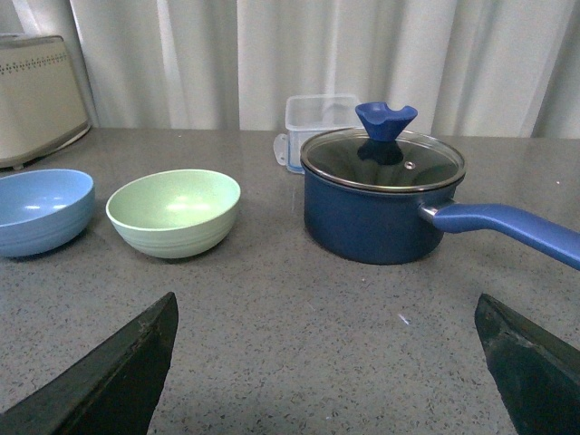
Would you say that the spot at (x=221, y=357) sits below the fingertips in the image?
Yes
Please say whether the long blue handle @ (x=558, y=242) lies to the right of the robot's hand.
Yes
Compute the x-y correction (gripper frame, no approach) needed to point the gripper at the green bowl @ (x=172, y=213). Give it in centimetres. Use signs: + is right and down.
[-15.0, 13.8]
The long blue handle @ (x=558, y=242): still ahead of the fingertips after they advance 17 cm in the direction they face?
No
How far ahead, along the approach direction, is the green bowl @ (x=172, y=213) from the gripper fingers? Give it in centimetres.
30.3
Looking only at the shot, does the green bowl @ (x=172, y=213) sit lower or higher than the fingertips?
Higher
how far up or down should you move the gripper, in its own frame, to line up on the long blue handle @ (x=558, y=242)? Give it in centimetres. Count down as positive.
6.0
